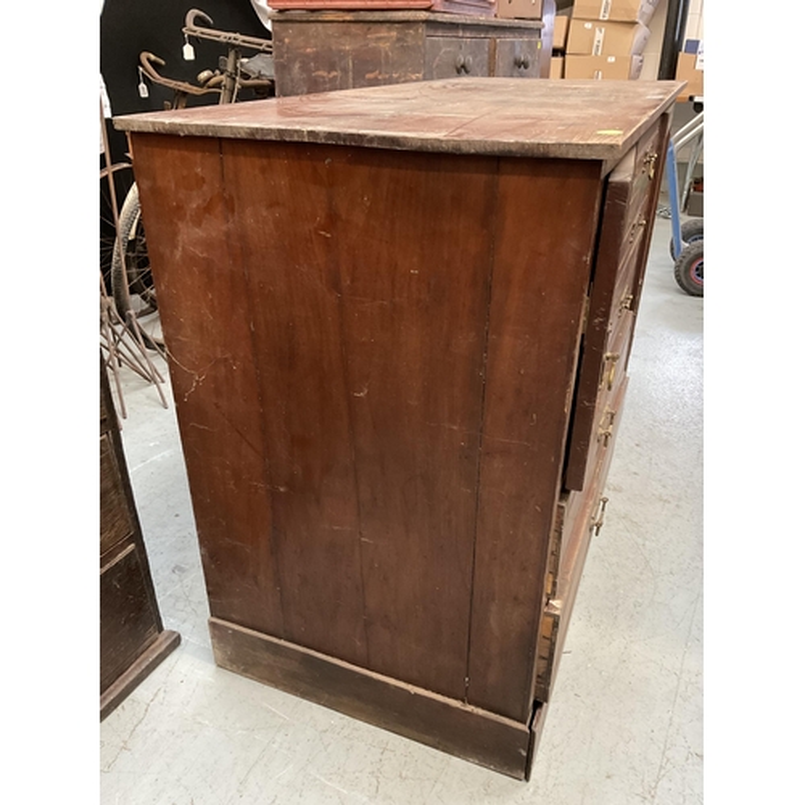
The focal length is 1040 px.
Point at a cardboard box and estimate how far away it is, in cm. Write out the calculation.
Pixel: (606, 39)
Opposite edges: (567, 37), (648, 39)
Apparent span = √((648 − 567)² + (39 − 37)²) = 81 px
Physical span ≈ 38.0 cm
Distance = focal length × physical span / apparent span = 1040 × 38.0 / 81 = 487.9 cm
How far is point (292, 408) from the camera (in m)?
1.923
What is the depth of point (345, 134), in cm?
171.8
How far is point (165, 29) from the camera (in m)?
3.730
